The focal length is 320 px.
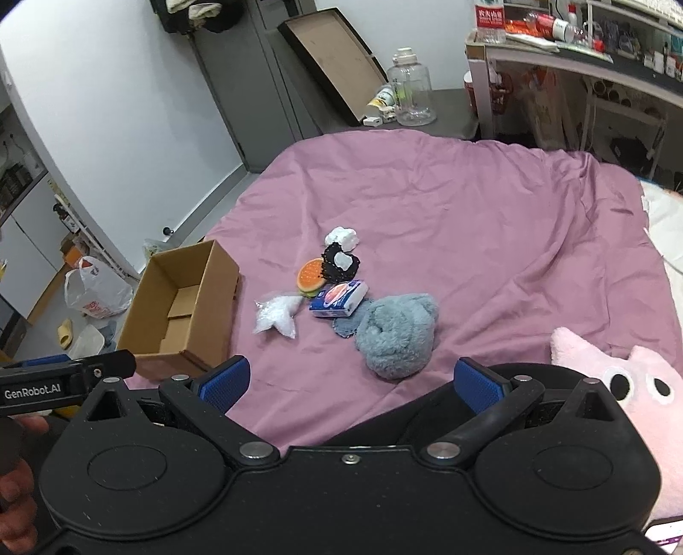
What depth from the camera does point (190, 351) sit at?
1.148 feet

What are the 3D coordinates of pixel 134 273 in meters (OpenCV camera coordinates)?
(-1.086, -0.042, 1.331)

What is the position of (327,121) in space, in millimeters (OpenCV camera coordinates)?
(-71, -479, 869)

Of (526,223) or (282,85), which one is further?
(282,85)

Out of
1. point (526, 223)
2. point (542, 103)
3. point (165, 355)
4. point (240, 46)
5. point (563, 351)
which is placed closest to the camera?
point (563, 351)

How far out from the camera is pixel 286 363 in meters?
0.40

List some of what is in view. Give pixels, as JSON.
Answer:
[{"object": "pink plush", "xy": [619, 384]}]

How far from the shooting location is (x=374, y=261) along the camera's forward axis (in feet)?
1.53

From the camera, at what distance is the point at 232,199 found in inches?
64.68

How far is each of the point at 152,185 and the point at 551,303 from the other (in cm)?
160.2

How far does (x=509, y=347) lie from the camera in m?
0.32

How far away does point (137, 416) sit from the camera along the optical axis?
0.06 m

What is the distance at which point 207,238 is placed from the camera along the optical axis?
24.83 inches

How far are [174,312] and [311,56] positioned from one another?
30.23 inches

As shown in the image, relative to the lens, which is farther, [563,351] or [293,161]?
[293,161]

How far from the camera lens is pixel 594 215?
1.322ft

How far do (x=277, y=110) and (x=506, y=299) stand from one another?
1.44m

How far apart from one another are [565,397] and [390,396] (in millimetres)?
266
